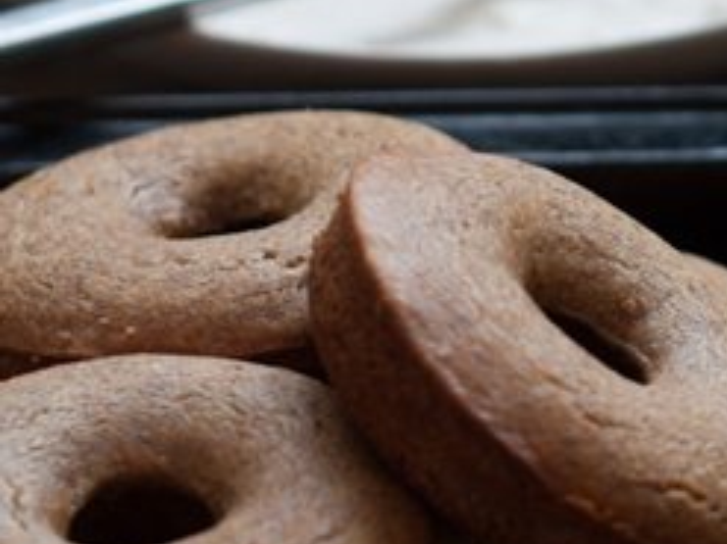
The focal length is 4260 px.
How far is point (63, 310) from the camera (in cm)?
60.8
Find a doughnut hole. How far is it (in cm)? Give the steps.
Pixel: (225, 201)
Opposite edges: (139, 210), (313, 186)
Apparent size = sqrt((313 - 139)^2 + (210 - 186)^2) = 176 px
Real size ≈ 2.6 cm
Depth = focal length * real size / apparent size = 4260 * 2.6 / 176 = 62.9 cm
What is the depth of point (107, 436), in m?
0.57
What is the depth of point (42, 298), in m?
0.61
